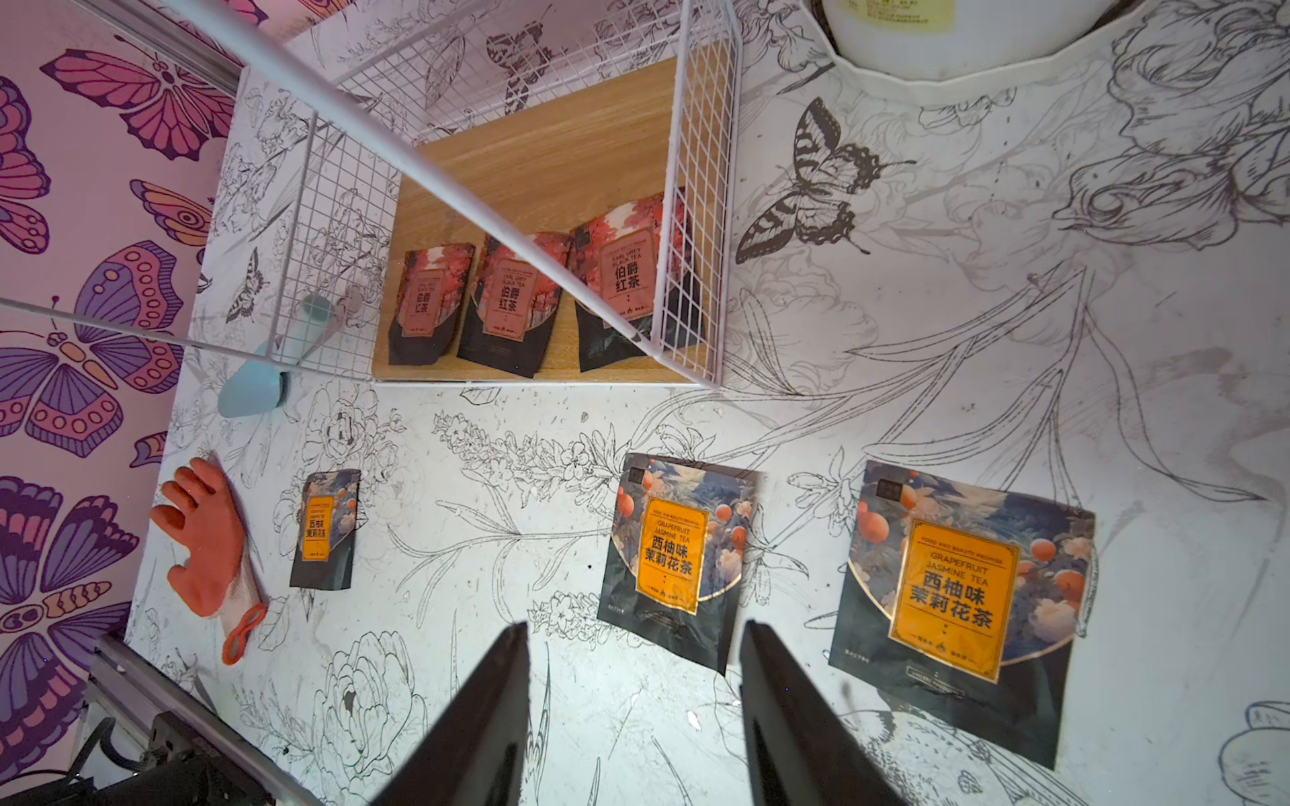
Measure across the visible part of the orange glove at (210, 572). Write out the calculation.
Real size ≈ 21.6 cm
Endpoints: (181, 466), (236, 662)
Size in the image = sqrt((236 - 181)^2 + (662 - 466)^2) = 204 px
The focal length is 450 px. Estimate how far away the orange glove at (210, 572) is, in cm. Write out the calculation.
Distance from the camera = focal length * real size / size in the image = 450 * 21.6 / 204 = 47.6 cm
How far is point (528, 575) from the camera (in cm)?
29.3
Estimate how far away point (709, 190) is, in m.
0.256
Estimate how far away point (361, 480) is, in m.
0.382
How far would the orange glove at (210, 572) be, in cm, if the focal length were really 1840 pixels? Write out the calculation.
Distance from the camera = focal length * real size / size in the image = 1840 * 21.6 / 204 = 194.8 cm
